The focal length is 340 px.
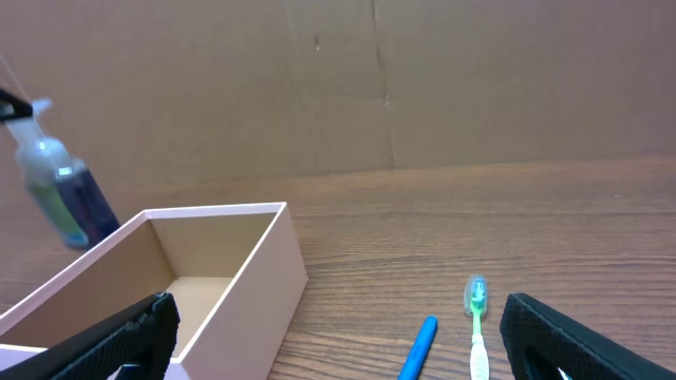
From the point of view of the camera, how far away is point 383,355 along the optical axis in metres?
0.291

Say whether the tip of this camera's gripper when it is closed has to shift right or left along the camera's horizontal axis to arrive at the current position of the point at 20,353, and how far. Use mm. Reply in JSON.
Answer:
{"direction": "left", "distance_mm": 214}

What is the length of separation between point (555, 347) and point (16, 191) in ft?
3.761

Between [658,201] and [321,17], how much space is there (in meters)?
0.519

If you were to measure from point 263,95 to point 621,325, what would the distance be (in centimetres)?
58.0

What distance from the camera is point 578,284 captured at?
319 mm

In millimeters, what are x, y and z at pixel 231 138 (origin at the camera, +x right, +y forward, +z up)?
(-207, 689, 100)

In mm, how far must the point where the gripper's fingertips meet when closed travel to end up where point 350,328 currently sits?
249

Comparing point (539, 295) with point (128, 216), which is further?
point (128, 216)

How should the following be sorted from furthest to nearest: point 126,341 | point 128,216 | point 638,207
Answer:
point 128,216 > point 638,207 > point 126,341

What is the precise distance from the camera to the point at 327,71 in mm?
580

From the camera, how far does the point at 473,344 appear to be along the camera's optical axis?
0.274 metres

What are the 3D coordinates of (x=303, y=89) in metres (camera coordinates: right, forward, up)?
(-0.055, 0.604, 0.176)

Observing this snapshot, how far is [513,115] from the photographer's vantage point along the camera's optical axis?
538mm

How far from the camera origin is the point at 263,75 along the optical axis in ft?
2.005

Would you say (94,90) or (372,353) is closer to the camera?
(372,353)

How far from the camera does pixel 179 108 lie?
68.4 cm

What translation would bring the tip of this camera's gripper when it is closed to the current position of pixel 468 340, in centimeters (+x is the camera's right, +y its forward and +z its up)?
(11.4, 19.5, -9.4)

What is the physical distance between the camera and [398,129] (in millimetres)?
596

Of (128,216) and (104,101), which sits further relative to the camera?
(104,101)

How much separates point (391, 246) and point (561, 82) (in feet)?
1.174

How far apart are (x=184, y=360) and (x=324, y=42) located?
502mm

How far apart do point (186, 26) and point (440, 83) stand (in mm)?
453

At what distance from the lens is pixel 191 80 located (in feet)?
2.133

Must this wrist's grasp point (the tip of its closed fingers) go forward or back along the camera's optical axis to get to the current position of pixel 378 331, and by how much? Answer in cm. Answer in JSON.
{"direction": "forward", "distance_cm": 21.9}

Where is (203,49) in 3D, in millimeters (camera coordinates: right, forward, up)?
(-237, 615, 252)

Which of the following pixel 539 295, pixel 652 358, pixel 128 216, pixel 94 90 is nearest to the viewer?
pixel 652 358
